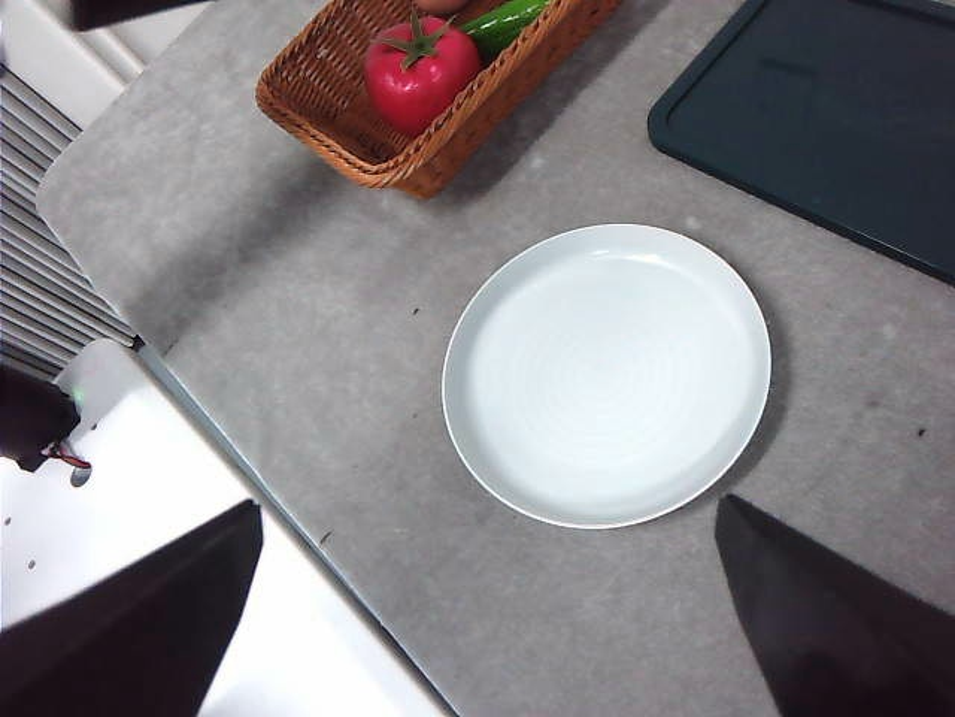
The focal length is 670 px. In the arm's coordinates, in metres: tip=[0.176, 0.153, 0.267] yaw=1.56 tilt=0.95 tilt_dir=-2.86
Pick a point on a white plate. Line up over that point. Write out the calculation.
White plate: at (605, 375)
Spot straight below the gripper: (678, 657)
Offset right in the image ≈ -0.021 m
Offset up in the image ≈ 0.149 m
Image right, in the arm's axes = (cos(yaw), sin(yaw)) = (cos(1.56), sin(1.56)) = (0.011, 1.000)
Image up, in the arm's axes = (-sin(yaw), cos(yaw)) = (-1.000, 0.011)
Move = offset right · image right + offset up · image up = -0.021 · (0.011, 1.000) + 0.149 · (-1.000, 0.011) = (-0.149, -0.019) m
New position = tip + move = (0.176, 0.153) + (-0.149, -0.019) = (0.027, 0.134) m
Distance to move = √((-0.149)² + (-0.019)²) = 0.150 m
Lined up before moving (within 0.02 m)? 0.150 ≥ 0.02, so no
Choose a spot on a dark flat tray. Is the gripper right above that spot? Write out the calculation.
Dark flat tray: at (813, 121)
Spot straight below the gripper: (678, 657)
Offset right in the image ≈ 0.120 m
Offset up in the image ≈ 0.292 m
Image right, in the arm's axes = (cos(yaw), sin(yaw)) = (cos(1.56), sin(1.56)) = (0.011, 1.000)
Image up, in the arm's axes = (-sin(yaw), cos(yaw)) = (-1.000, 0.011)
Move = offset right · image right + offset up · image up = 0.120 · (0.011, 1.000) + 0.292 · (-1.000, 0.011) = (-0.291, 0.123) m
New position = tip + move = (0.176, 0.153) + (-0.291, 0.123) = (-0.115, 0.276) m
Distance to move = √((-0.291)² + 0.123²) = 0.316 m
Lined up (within 0.02 m)? 0.316 ≥ 0.02, so no
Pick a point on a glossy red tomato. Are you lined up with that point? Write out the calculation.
Glossy red tomato: at (420, 76)
Spot straight below the gripper: (678, 657)
Offset right in the image ≈ -0.115 m
Offset up in the image ≈ 0.357 m
Image right, in the arm's axes = (cos(yaw), sin(yaw)) = (cos(1.56), sin(1.56)) = (0.011, 1.000)
Image up, in the arm's axes = (-sin(yaw), cos(yaw)) = (-1.000, 0.011)
Move = offset right · image right + offset up · image up = -0.115 · (0.011, 1.000) + 0.357 · (-1.000, 0.011) = (-0.358, -0.111) m
New position = tip + move = (0.176, 0.153) + (-0.358, -0.111) = (-0.182, 0.042) m
Distance to move = √((-0.358)² + (-0.111)²) = 0.375 m
Lined up (within 0.02 m)? 0.375 ≥ 0.02, so no
